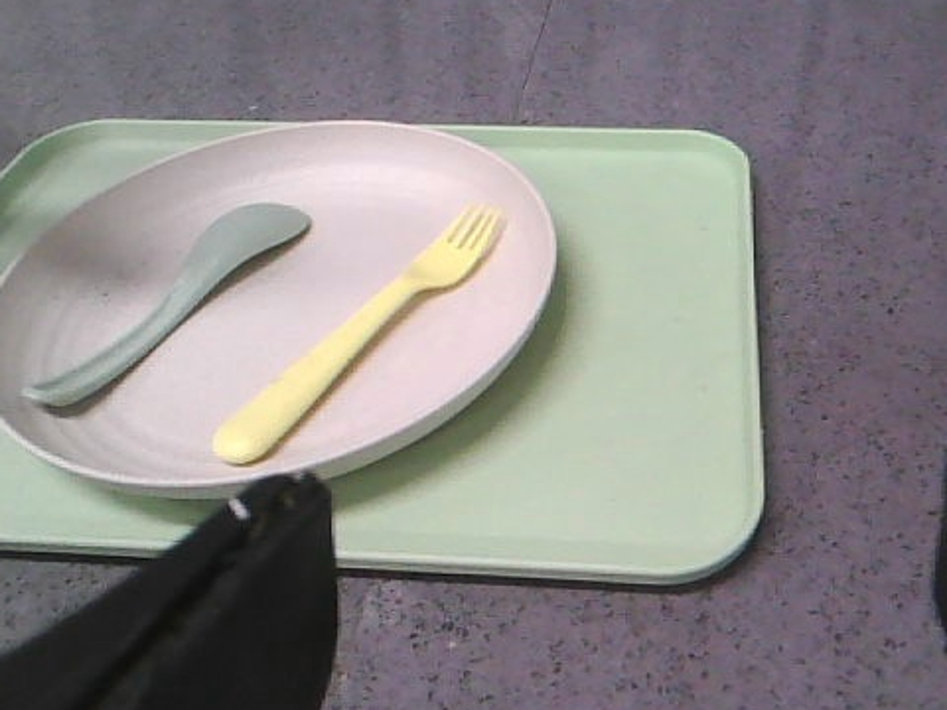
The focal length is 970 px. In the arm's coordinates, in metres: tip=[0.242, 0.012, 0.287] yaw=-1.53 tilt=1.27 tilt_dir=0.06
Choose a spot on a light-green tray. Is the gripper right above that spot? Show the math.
Light-green tray: pixel (608, 462)
Where the gripper would land: below the picture
Gap right in the picture ≈ -0.017 m
Gap up in the picture ≈ 0.162 m
Picture right, in the arm's axes = (cos(yaw), sin(yaw)) = (cos(-1.53), sin(-1.53)) = (0.041, -0.999)
Picture up, in the arm's axes = (-sin(yaw), cos(yaw)) = (0.999, 0.041)
Move = gap right × picture right + gap up × picture up = -0.017 × (0.041, -0.999) + 0.162 × (0.999, 0.041) = (0.161, 0.024) m
Target = tip + move = (0.242, 0.012) + (0.161, 0.024) = (0.403, 0.036) m
Distance to move = √(0.161² + 0.024²) = 0.163 m
Lined up (within 0.02 m)? 0.163 ≥ 0.02, so no
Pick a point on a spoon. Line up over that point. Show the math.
Spoon: pixel (245, 233)
Where the gripper would land: below the picture
Gap right in the picture ≈ -0.180 m
Gap up in the picture ≈ 0.285 m
Picture right, in the arm's axes = (cos(yaw), sin(yaw)) = (cos(-1.53), sin(-1.53)) = (0.041, -0.999)
Picture up, in the arm's axes = (-sin(yaw), cos(yaw)) = (0.999, 0.041)
Move = gap right × picture right + gap up × picture up = -0.180 × (0.041, -0.999) + 0.285 × (0.999, 0.041) = (0.277, 0.192) m
Target = tip + move = (0.242, 0.012) + (0.277, 0.192) = (0.519, 0.204) m
Distance to move = √(0.277² + 0.192²) = 0.337 m
Lined up before moving (within 0.02 m)? 0.337 ≥ 0.02, so no
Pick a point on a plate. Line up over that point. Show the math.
Plate: pixel (381, 186)
Where the gripper would land: below the picture
Gap right in the picture ≈ -0.128 m
Gap up in the picture ≈ 0.330 m
Picture right, in the arm's axes = (cos(yaw), sin(yaw)) = (cos(-1.53), sin(-1.53)) = (0.041, -0.999)
Picture up, in the arm's axes = (-sin(yaw), cos(yaw)) = (0.999, 0.041)
Move = gap right × picture right + gap up × picture up = -0.128 × (0.041, -0.999) + 0.330 × (0.999, 0.041) = (0.324, 0.141) m
Target = tip + move = (0.242, 0.012) + (0.324, 0.141) = (0.566, 0.153) m
Distance to move = √(0.324² + 0.141²) = 0.353 m
Lined up before moving (within 0.02 m)? 0.353 ≥ 0.02, so no
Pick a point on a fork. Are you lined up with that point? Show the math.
Fork: pixel (257, 426)
Where the gripper would land: below the picture
Gap right in the picture ≈ -0.145 m
Gap up in the picture ≈ 0.176 m
Picture right, in the arm's axes = (cos(yaw), sin(yaw)) = (cos(-1.53), sin(-1.53)) = (0.041, -0.999)
Picture up, in the arm's axes = (-sin(yaw), cos(yaw)) = (0.999, 0.041)
Move = gap right × picture right + gap up × picture up = -0.145 × (0.041, -0.999) + 0.176 × (0.999, 0.041) = (0.170, 0.152) m
Target = tip + move = (0.242, 0.012) + (0.170, 0.152) = (0.412, 0.164) m
Distance to move = √(0.170² + 0.152²) = 0.228 m
Lined up (within 0.02 m)? 0.228 ≥ 0.02, so no
